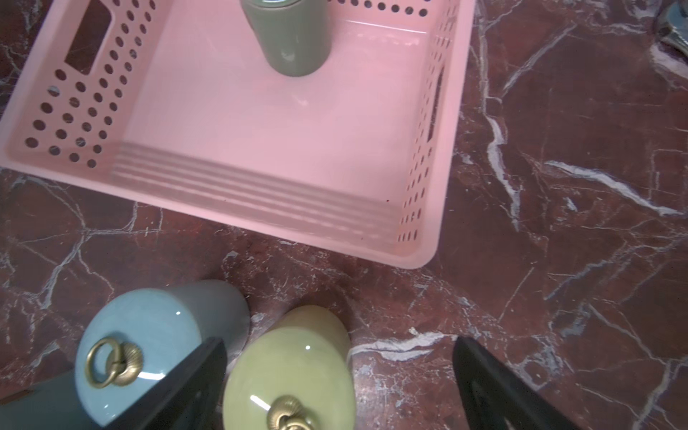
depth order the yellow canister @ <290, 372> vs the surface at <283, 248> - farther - the surface at <283, 248>
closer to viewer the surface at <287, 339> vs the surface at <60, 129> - the surface at <287, 339>
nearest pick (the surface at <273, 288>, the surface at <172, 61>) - the surface at <273, 288>
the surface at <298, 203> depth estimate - 25cm
